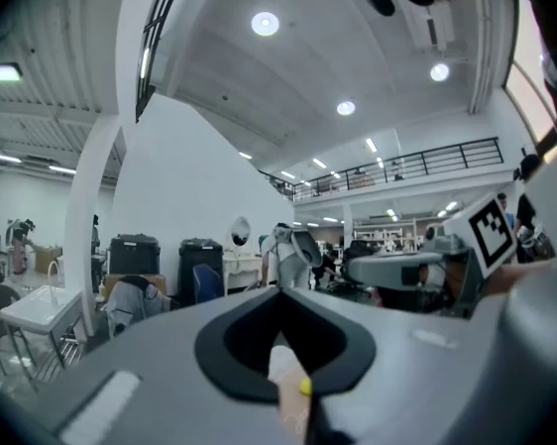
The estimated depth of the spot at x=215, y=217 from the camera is 2.54 meters.
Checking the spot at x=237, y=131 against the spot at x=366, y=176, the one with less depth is the spot at x=366, y=176.
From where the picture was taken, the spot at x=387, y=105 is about 3.25 meters away.
